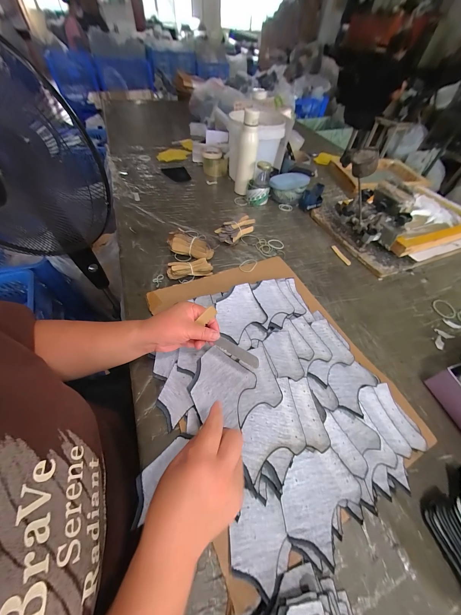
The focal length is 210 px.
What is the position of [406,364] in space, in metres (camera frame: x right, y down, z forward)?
(0.354, 0.114, 0.432)

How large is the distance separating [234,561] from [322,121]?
254.4 centimetres

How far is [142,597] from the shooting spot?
0.175m

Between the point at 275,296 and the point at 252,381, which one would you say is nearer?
the point at 252,381

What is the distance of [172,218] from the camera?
68.1cm

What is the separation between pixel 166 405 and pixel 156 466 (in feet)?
0.258

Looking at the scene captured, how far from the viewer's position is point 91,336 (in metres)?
0.320

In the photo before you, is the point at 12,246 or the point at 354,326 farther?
the point at 12,246

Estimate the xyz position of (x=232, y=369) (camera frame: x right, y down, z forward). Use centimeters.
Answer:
(0.3, 10.6, 36.8)

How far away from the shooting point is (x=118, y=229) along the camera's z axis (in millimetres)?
631

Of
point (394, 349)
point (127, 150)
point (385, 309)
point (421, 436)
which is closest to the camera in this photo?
point (421, 436)

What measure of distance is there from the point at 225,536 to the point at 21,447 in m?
0.248

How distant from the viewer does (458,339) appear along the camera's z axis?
1.541 ft

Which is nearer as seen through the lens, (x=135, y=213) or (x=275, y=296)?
(x=275, y=296)

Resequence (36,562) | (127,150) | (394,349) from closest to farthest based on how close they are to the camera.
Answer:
(36,562) → (394,349) → (127,150)

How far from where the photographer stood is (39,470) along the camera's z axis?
188mm

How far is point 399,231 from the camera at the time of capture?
1.939 feet

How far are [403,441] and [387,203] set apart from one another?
587mm

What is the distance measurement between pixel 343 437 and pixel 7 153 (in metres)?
0.733

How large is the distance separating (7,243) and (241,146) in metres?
0.746

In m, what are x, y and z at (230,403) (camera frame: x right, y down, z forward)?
(0.000, 0.149, 0.332)

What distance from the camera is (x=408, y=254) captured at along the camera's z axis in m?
0.606

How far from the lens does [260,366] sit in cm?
36.8
